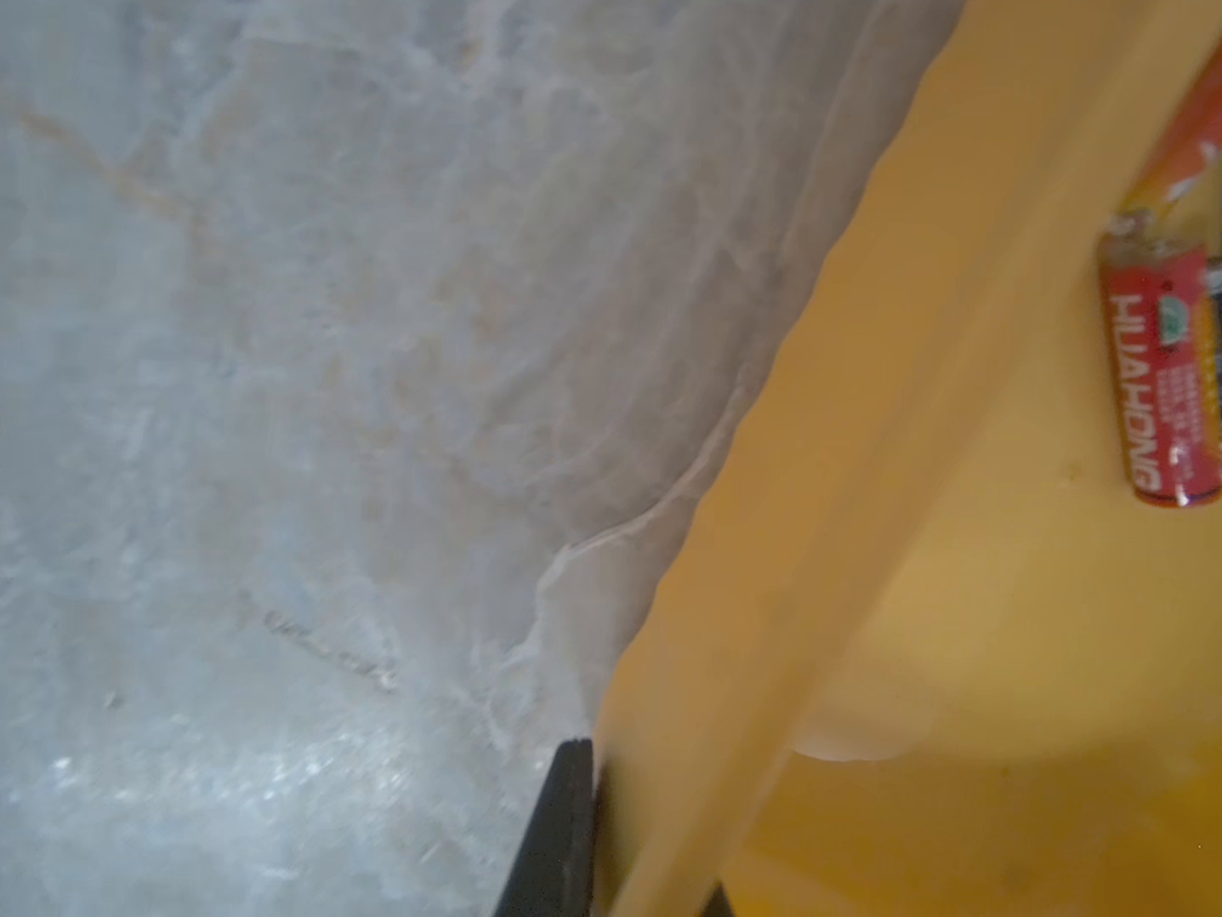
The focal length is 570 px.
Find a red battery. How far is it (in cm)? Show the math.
Location: (1151, 273)
Edges: (1146, 213), (1182, 506)
Apparent size = √((1182 - 1146)² + (506 - 213)²) = 295 px
Real size ≈ 5.7 cm
Depth = focal length · real size / apparent size = 570 · 5.7 / 295 = 11.0 cm
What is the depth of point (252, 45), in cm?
8.8
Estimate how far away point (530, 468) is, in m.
0.109
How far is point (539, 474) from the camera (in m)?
0.110
